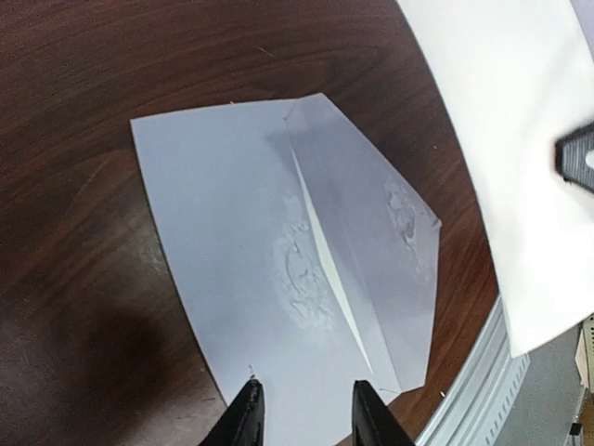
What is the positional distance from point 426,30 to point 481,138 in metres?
0.047

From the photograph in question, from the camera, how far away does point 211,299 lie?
5.88 inches

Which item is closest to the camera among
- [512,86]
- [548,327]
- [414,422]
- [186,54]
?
[512,86]

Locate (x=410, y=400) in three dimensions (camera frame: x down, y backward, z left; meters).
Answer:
(0.125, -0.203, -0.080)

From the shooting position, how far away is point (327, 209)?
195 millimetres

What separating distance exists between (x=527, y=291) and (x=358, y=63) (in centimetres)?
22.3

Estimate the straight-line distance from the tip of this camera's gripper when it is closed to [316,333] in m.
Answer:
0.081

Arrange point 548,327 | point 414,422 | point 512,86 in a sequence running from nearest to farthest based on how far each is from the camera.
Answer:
point 512,86
point 548,327
point 414,422

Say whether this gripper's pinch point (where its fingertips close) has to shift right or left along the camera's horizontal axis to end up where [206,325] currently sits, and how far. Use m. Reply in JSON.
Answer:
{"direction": "left", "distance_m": 0.050}

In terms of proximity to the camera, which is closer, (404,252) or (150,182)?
(150,182)

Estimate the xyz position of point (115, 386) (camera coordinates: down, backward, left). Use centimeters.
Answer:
(7.3, -11.8, 9.0)

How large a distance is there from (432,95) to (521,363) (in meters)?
0.330

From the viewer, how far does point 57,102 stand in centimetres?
12.4

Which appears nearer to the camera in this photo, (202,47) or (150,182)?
(150,182)

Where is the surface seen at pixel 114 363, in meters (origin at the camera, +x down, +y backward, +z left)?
(0.062, -0.121, 0.090)

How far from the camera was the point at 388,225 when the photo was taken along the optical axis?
220 millimetres

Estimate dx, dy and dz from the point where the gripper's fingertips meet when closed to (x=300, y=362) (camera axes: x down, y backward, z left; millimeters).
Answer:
(20, -72, 4)

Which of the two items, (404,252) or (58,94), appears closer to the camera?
(58,94)

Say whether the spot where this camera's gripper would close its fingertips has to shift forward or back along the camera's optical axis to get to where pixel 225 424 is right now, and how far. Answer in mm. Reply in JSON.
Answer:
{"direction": "back", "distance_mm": 27}

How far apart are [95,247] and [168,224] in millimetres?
39

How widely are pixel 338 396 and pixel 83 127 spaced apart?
0.697ft

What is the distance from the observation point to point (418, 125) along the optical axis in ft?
0.876

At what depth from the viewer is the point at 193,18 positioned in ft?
0.574

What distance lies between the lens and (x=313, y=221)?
0.618ft

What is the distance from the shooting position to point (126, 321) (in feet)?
0.421

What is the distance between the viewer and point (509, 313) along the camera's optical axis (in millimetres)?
129

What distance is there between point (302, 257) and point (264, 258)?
0.076ft
